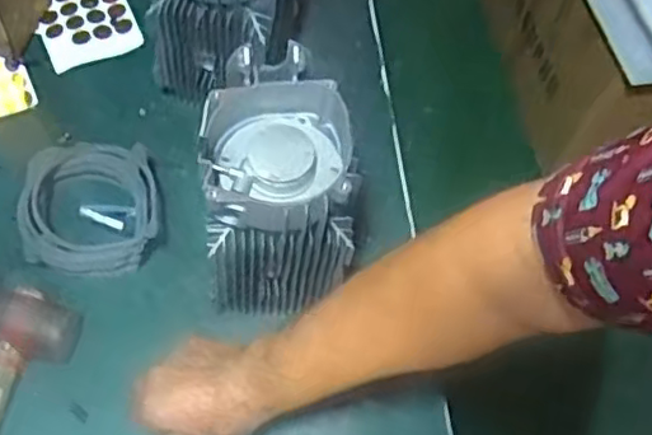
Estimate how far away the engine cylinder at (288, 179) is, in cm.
64.4
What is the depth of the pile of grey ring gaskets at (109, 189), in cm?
70.2
